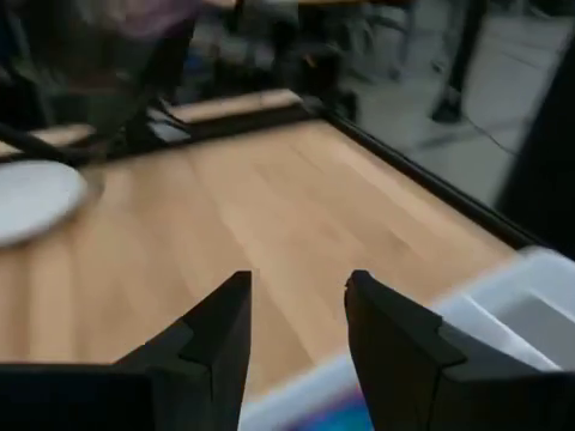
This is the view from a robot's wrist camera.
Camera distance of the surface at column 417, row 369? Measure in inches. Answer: 2.6 in
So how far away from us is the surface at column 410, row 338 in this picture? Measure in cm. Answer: 6.9 cm
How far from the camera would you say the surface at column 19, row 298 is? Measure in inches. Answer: 15.6 in
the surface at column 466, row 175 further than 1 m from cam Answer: yep
